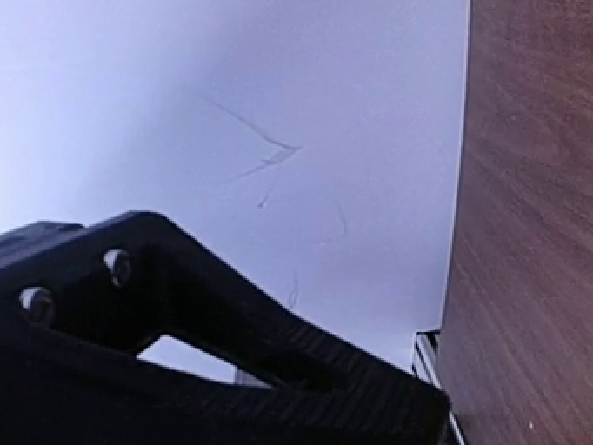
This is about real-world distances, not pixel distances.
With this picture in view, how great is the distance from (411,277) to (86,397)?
1.797 ft

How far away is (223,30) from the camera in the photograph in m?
0.498

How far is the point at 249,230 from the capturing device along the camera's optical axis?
57.5 centimetres

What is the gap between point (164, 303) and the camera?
0.365 ft

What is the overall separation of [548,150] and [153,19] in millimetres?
345

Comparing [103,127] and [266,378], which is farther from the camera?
[103,127]

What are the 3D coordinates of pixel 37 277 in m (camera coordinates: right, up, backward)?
(-0.044, -0.009, -0.093)

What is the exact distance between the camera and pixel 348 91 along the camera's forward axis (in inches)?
20.40

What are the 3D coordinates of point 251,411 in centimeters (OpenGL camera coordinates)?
(-0.6, -2.6, -7.9)

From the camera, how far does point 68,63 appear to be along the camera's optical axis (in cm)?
50.0

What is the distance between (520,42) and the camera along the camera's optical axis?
357 mm

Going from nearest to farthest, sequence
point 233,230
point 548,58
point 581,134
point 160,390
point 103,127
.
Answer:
point 160,390, point 581,134, point 548,58, point 103,127, point 233,230

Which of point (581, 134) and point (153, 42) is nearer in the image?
point (581, 134)

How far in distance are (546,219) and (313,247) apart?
0.283 metres

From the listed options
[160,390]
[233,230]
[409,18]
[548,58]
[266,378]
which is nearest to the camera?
[160,390]

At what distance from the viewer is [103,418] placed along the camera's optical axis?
2.92 inches

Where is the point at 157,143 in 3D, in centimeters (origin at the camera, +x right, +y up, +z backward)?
(-12.8, 7.4, -53.6)

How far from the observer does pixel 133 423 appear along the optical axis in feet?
0.245

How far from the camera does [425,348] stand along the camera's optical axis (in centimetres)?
61.2

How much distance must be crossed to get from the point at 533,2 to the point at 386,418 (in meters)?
0.328

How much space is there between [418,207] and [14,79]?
0.404 m

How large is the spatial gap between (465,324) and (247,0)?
0.333m

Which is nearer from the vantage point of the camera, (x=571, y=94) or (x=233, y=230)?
(x=571, y=94)
